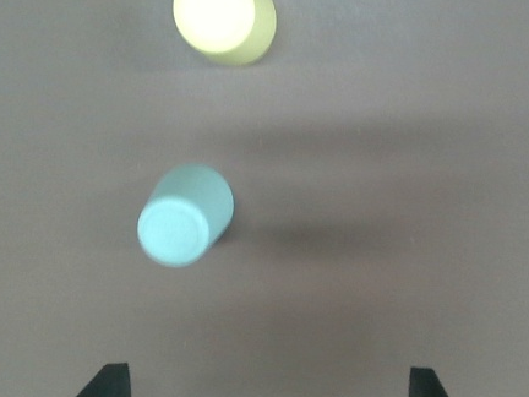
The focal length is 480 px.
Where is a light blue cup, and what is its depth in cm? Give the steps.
Position in the image: (186, 215)
Opposite edges: (152, 194), (217, 237)
Size in pixels = sqrt((217 - 152)**2 + (237 - 194)**2) = 78 px
True size ~ 6.2 cm
Distance = focal length * true size / size in pixels = 480 * 6.2 / 78 = 38.2 cm
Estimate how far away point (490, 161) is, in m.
0.430
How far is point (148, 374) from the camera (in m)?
0.501
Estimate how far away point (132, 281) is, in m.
0.470
